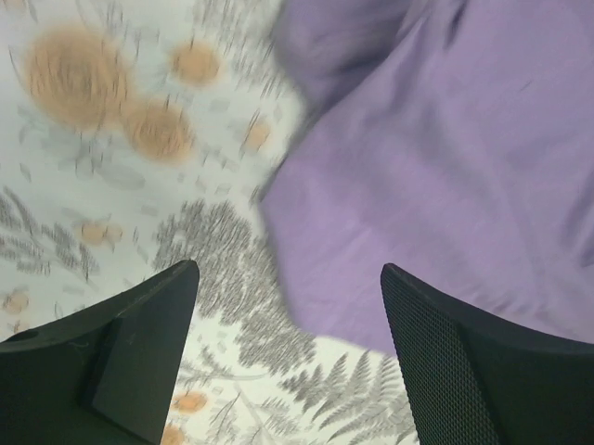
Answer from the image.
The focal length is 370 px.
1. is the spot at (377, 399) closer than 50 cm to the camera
Yes
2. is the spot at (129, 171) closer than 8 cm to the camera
No
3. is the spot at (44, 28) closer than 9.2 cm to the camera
No
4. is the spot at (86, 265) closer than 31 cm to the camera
Yes
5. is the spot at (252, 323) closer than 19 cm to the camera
No
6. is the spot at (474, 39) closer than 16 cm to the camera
No
